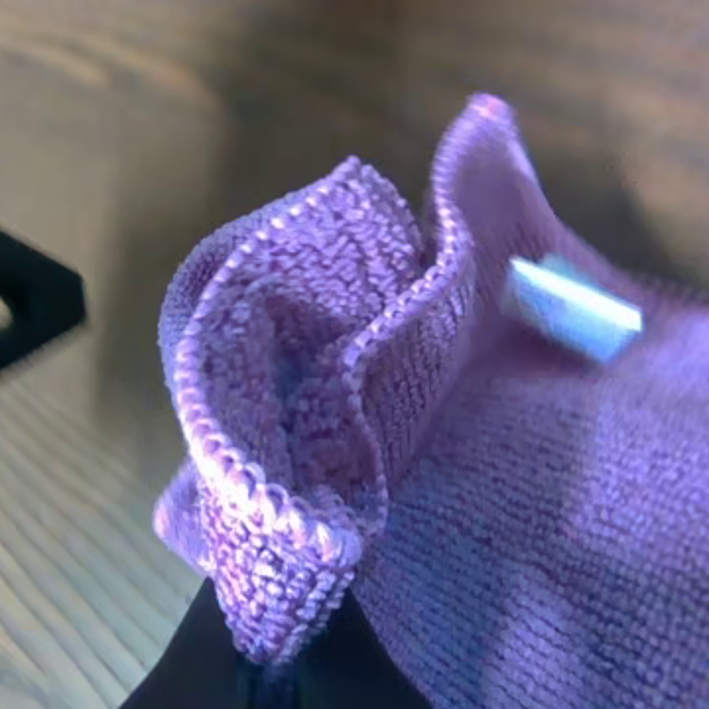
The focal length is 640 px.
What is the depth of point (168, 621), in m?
0.168
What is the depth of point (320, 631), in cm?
6.8
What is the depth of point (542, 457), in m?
0.130
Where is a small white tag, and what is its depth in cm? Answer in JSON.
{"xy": [574, 312], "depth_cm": 12.8}
